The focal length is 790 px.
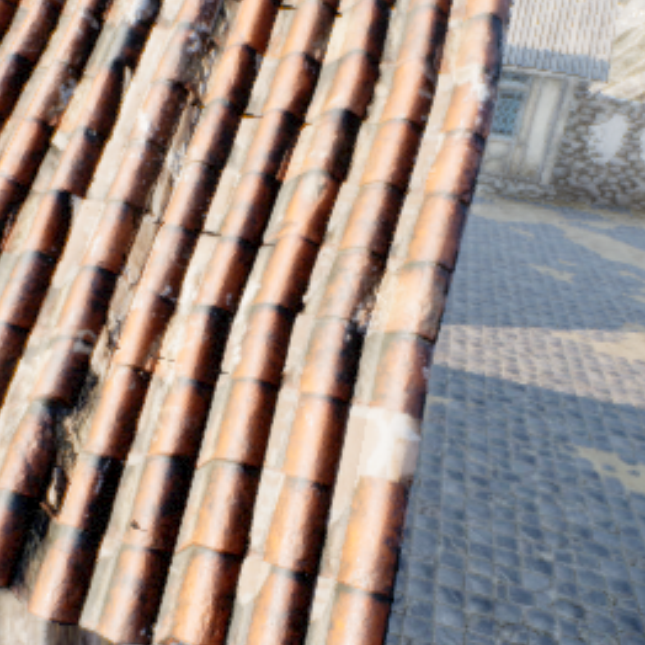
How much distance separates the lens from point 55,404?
201 centimetres

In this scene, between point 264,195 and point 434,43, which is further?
point 434,43

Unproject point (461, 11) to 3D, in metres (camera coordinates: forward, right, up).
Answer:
(2.62, 0.43, 0.98)

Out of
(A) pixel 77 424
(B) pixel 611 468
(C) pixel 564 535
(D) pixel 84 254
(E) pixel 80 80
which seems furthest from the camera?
(B) pixel 611 468

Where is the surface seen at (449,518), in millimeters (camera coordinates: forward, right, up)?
(7744, 1209, -1940)

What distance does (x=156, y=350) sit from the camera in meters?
2.14

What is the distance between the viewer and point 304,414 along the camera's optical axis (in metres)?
2.01

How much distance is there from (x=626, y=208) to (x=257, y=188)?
80.1 feet

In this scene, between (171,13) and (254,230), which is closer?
(254,230)

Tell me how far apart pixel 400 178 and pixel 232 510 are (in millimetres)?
1060

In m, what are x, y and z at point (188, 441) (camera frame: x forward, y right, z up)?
(2.01, -0.36, -0.32)

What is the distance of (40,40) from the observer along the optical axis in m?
2.55

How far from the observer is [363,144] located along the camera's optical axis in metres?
2.40

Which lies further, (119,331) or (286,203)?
(286,203)

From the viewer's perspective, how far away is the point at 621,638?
6559 millimetres

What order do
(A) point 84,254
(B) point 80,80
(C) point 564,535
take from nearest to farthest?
1. (A) point 84,254
2. (B) point 80,80
3. (C) point 564,535

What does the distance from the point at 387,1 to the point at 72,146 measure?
3.61 ft

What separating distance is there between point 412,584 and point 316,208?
17.1 ft

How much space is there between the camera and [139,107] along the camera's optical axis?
246cm

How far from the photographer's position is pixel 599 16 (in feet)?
75.6

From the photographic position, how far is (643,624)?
6789mm

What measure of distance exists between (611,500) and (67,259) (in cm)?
770

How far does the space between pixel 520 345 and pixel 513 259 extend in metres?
5.08
